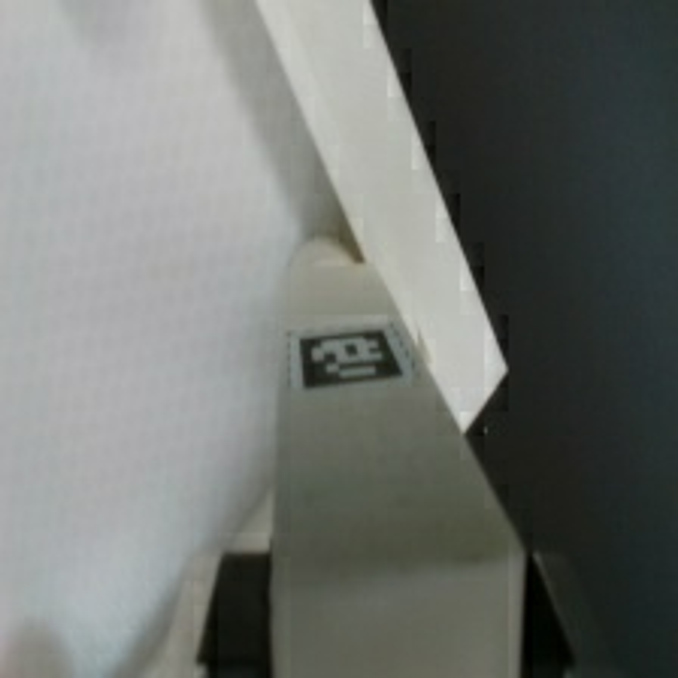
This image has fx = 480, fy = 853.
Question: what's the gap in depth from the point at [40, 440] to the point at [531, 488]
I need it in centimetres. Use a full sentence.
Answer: The distance from the camera to the point at [531, 488] exceeds that to the point at [40, 440] by 3.7 centimeters.

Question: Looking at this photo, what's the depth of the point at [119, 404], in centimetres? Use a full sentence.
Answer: In this image, the depth of the point at [119, 404] is roughly 18.0 centimeters.

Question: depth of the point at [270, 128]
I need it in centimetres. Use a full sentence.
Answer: The range from the camera to the point at [270, 128] is 17.2 centimeters.

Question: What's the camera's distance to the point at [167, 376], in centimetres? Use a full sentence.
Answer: In this image, the depth of the point at [167, 376] is roughly 18.1 centimeters.

